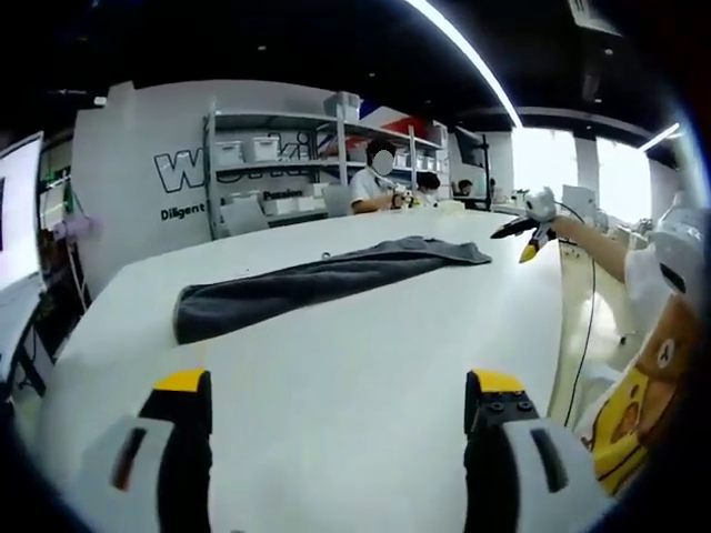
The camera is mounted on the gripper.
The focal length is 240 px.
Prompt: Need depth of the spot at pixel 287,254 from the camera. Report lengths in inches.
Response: Looks like 25.7 inches.

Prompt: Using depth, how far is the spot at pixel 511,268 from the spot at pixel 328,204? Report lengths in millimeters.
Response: That's roughly 1736 millimeters.

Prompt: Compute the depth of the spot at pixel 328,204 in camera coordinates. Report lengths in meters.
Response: Its depth is about 2.002 meters.

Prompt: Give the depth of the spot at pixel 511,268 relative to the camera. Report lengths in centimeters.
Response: I'd estimate 46.7 centimeters.

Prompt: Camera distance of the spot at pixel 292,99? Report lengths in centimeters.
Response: Depth: 266.5 centimeters.

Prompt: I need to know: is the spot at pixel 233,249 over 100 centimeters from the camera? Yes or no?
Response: No.

